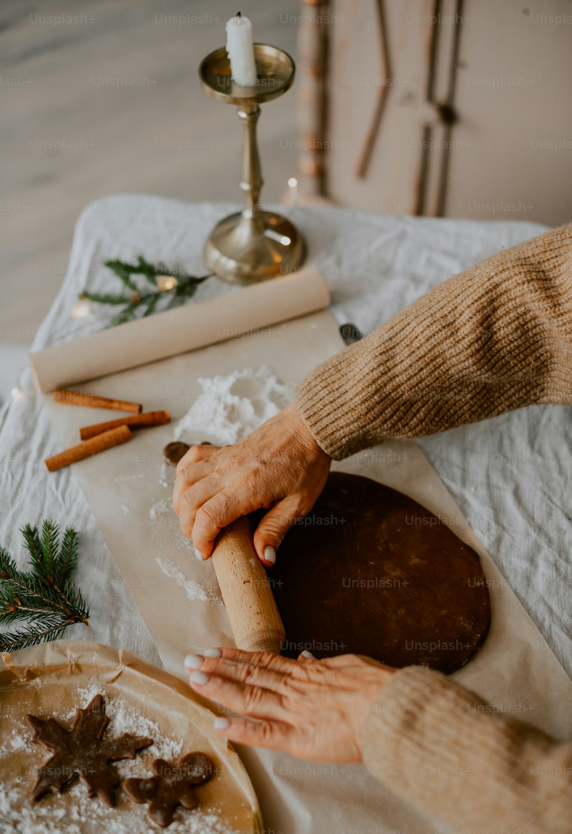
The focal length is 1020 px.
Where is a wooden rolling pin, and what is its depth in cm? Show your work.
Pixel: (246, 590)
Endpoints: (227, 527), (264, 650)
Size in the image = sqrt((264 - 227)^2 + (650 - 527)^2) = 128 px
Actual size: about 11.3 cm
Distance = focal length * actual size / size in the image = 1020 * 11.3 / 128 = 90.0 cm
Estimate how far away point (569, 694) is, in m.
0.881
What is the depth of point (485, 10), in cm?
139.0
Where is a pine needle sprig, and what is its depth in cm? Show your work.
Pixel: (144, 295)
Endpoints: (81, 298), (209, 277)
Size in the image = sqrt((209 - 81)^2 + (298 - 277)^2) = 130 px
Actual size: about 15.1 cm
Distance = focal length * actual size / size in the image = 1020 * 15.1 / 130 = 118.5 cm
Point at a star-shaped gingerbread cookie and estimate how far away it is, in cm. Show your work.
Pixel: (83, 751)
Endpoints: (39, 768), (151, 741)
Size in the image = sqrt((151 - 39)^2 + (768 - 741)^2) = 115 px
Actual size: about 9.5 cm
Distance = focal length * actual size / size in the image = 1020 * 9.5 / 115 = 84.3 cm
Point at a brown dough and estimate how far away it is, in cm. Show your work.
Pixel: (378, 580)
Endpoints: (258, 517), (487, 627)
Size in the image = sqrt((487 - 258)^2 + (627 - 517)^2) = 254 px
Actual size: about 23.2 cm
Distance = focal length * actual size / size in the image = 1020 * 23.2 / 254 = 93.2 cm
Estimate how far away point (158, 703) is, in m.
0.865
